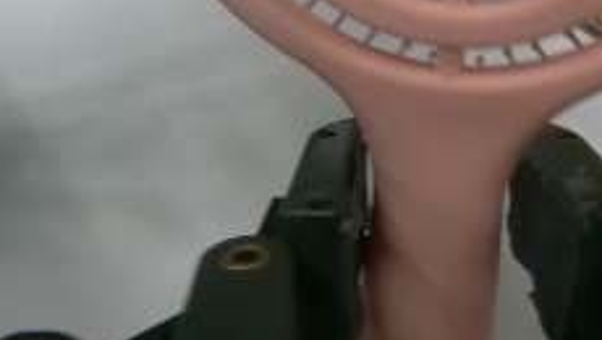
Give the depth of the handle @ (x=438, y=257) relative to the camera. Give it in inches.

Somewhere near 3.3 inches.

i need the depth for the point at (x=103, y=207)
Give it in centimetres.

The depth is 20.8 centimetres.

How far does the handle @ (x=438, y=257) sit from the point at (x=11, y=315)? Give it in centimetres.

They're about 15.3 centimetres apart.

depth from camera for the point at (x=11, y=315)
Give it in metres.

About 0.189 metres from the camera.

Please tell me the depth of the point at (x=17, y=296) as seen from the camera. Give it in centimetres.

Depth: 19.2 centimetres.

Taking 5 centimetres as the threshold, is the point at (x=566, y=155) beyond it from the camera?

Yep.

